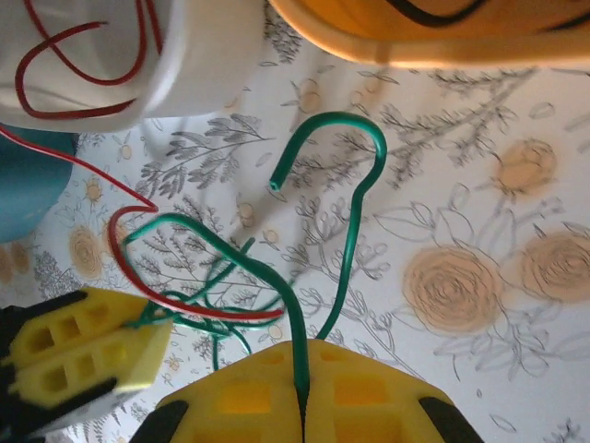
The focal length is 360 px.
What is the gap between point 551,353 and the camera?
0.138 meters

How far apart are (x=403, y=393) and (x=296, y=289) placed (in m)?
0.127

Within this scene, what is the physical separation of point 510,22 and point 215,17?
0.101m

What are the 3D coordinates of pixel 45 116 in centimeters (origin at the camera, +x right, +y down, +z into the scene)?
(-11.9, -4.9, 16.8)

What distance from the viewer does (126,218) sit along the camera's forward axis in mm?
244

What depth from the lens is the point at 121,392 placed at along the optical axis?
16.2 centimetres

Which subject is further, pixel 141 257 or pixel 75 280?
pixel 75 280

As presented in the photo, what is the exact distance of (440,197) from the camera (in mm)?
147

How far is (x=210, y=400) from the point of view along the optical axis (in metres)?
0.063

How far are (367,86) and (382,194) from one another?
0.152 feet

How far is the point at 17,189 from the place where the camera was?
225mm

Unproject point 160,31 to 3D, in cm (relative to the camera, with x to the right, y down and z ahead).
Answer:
(-7.5, -10.4, 19.6)

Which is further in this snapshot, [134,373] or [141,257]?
[141,257]

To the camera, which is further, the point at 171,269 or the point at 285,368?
the point at 171,269

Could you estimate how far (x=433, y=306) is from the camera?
6.16 inches

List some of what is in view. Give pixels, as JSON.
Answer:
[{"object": "green strand", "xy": [355, 212]}]

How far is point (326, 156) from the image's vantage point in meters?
0.167

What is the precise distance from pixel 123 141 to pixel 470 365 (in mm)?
232
